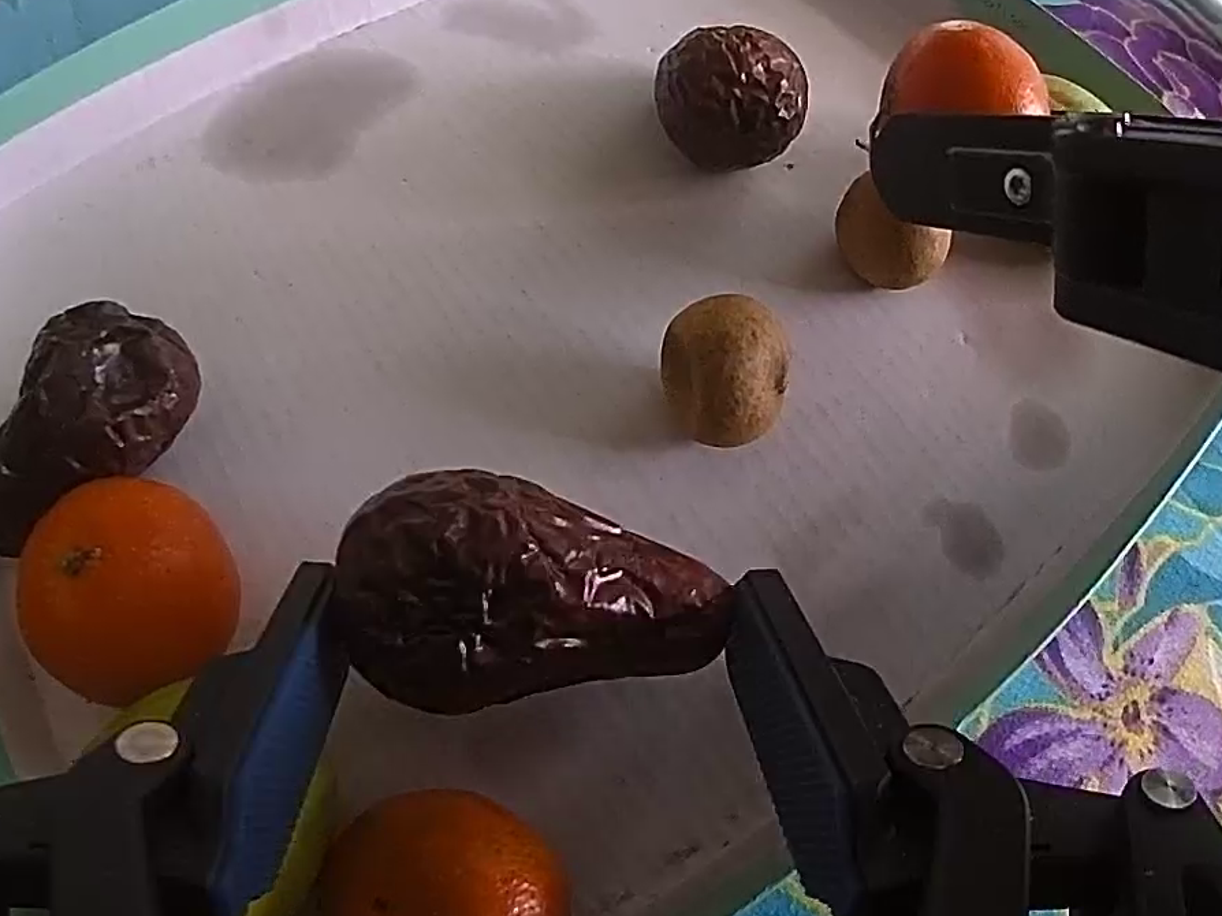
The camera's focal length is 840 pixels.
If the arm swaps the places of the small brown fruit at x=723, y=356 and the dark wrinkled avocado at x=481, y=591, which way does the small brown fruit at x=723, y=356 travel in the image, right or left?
Left
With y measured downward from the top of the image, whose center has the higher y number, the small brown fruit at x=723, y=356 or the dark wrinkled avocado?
The dark wrinkled avocado
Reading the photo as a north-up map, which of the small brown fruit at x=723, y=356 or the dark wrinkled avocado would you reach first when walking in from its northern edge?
The small brown fruit
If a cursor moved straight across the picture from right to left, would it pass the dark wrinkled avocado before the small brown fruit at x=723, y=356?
No
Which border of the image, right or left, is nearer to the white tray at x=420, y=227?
Left
